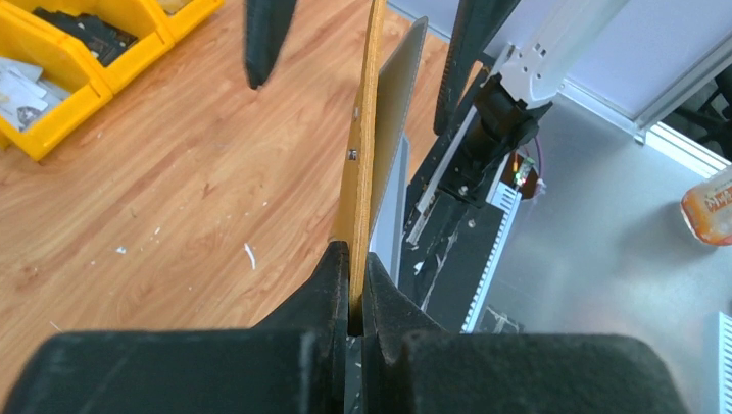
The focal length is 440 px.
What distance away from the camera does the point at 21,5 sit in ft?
1.785

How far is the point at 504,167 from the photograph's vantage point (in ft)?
2.259

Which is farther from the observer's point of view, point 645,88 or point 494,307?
point 645,88

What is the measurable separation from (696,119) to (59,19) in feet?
8.588

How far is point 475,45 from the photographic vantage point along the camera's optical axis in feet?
0.424

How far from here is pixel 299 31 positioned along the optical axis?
2.364 ft

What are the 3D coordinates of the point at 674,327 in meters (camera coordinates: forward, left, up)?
(0.620, -0.433, -0.170)

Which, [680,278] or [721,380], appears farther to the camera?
[680,278]

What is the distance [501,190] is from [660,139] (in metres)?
0.411

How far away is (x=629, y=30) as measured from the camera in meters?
0.743

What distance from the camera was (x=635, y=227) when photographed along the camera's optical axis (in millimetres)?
700

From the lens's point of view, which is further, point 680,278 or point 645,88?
point 645,88

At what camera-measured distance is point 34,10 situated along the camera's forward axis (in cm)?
56.1

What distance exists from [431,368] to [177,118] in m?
0.608

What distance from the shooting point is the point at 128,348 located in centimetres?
3.4

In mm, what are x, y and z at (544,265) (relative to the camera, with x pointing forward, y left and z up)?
(614, -248, -81)

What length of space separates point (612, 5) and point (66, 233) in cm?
60.8
